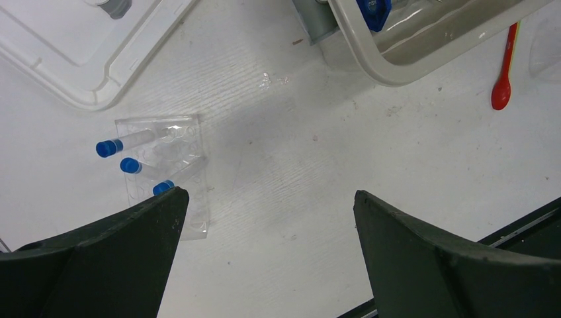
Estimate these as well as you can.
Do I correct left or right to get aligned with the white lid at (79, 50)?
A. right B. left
B
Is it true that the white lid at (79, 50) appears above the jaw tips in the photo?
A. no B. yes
B
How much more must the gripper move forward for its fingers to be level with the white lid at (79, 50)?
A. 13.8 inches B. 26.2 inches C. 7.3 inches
C
